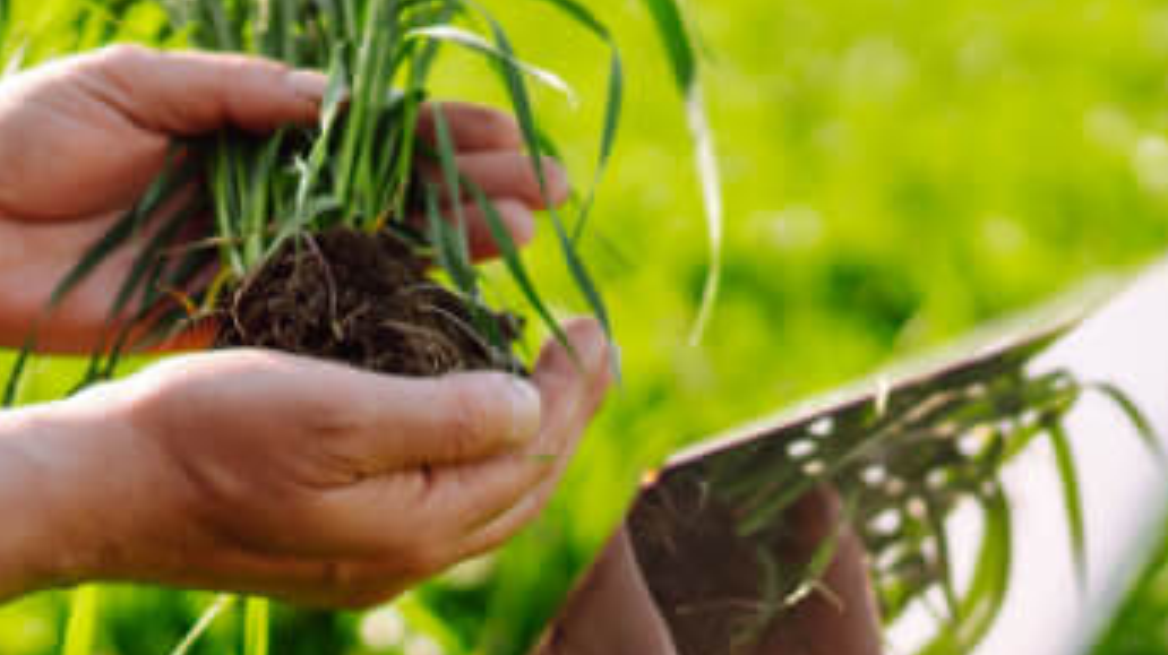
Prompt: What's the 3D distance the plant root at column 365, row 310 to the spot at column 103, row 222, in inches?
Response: approx. 4.4 inches

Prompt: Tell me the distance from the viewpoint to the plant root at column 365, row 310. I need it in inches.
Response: approx. 31.4 inches

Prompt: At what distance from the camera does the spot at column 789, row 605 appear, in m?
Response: approx. 0.708 meters

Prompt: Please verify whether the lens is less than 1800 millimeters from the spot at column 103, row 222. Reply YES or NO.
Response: YES

